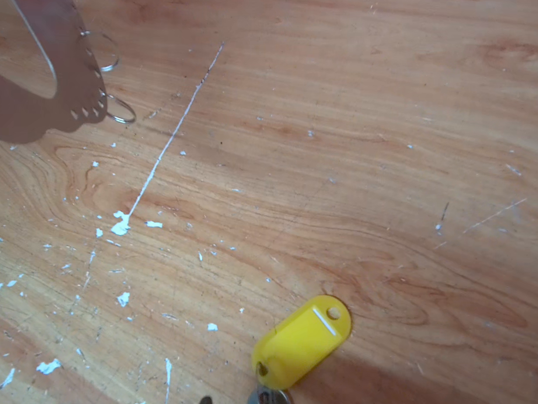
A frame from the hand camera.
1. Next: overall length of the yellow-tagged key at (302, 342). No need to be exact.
50 mm.
